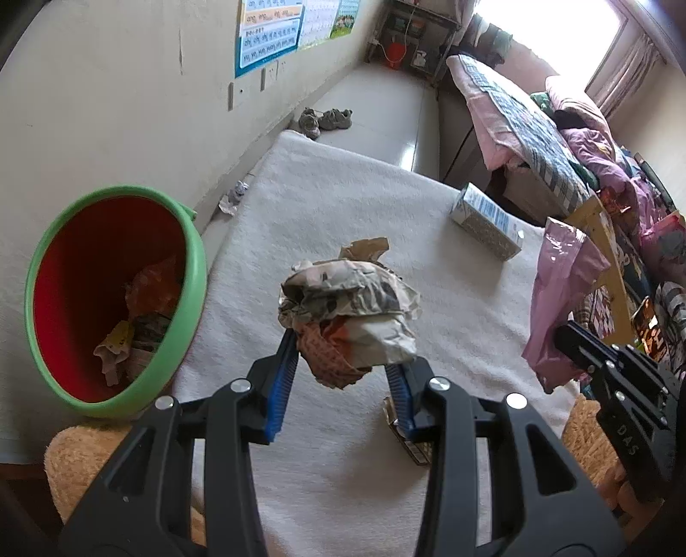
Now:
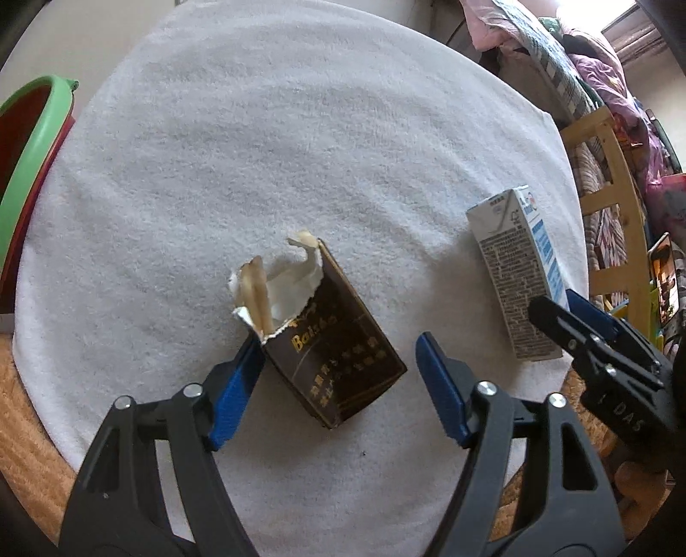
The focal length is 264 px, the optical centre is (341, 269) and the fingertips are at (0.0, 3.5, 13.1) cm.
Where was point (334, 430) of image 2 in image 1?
[425, 467]
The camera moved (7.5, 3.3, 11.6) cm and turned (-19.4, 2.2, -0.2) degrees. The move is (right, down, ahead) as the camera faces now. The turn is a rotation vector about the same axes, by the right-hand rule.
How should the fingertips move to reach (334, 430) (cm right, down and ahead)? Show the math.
Same point in image 1: (425, 467)
Lens distortion: too large to triangulate
Depth by eye ≈ 12.1 cm
Right of the camera ≈ -0.4 cm
Down from the camera ≈ 8.5 cm
Offset = (right, down, depth) − fingertips = (-0.4, 8.5, 12.1) − (0.0, 3.5, 13.1) = (-0.4, 5.0, -1.0) cm
Between the fingers? no
